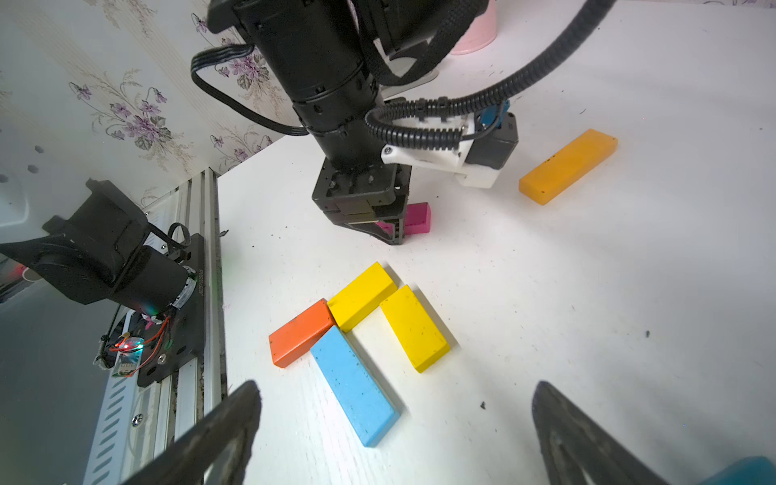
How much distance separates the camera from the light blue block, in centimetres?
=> Somewhere near 20.3 cm.
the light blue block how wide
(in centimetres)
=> Approximately 3.0 cm.
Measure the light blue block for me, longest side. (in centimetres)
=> Probably 8.6 cm.
